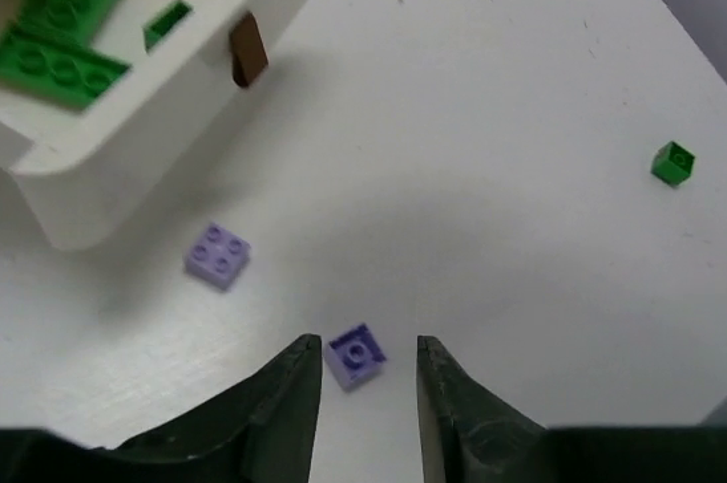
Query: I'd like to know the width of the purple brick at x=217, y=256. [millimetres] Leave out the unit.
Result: 33
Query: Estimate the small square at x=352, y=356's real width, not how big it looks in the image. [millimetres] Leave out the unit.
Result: 36
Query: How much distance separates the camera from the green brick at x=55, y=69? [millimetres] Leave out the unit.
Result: 274
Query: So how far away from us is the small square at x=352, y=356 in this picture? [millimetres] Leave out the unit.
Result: 357
